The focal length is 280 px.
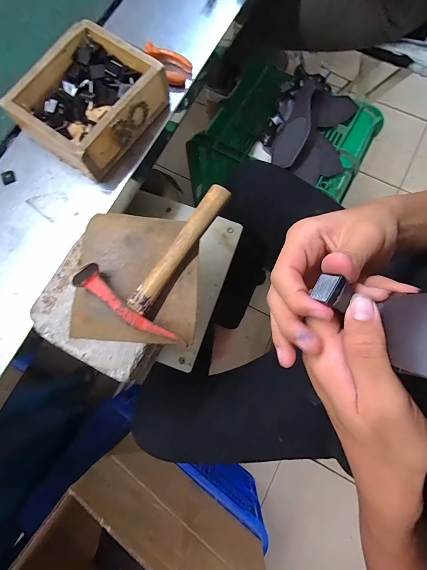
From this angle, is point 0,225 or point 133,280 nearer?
point 133,280

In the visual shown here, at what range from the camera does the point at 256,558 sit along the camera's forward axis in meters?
0.668

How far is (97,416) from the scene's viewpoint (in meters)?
0.876

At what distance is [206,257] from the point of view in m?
0.510

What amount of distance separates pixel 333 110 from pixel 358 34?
0.180 meters

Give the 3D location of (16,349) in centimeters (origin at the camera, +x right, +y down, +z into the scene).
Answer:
(-26.1, 8.5, 37.0)

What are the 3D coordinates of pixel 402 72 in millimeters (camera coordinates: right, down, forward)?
(519, -584, 761)

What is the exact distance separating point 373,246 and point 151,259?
0.248m

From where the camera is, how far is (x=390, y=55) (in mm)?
692

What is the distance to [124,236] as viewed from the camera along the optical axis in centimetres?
36.2

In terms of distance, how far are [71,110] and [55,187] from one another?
0.393 feet

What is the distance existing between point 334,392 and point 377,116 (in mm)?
787

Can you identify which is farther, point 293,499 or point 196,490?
point 293,499

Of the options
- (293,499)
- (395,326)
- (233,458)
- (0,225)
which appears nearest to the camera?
(395,326)

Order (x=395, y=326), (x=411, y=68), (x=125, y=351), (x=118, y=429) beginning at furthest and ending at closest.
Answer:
(x=118, y=429) > (x=411, y=68) > (x=125, y=351) > (x=395, y=326)

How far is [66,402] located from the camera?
830mm

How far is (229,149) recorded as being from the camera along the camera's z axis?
25.79 inches

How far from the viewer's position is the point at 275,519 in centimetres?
107.1

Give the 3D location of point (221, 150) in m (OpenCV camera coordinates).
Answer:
(0.018, -0.319, 0.656)

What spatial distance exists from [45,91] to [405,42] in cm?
80.2

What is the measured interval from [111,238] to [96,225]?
0.031m

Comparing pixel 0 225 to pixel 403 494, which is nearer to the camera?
pixel 403 494

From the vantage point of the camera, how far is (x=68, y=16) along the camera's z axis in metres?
0.523
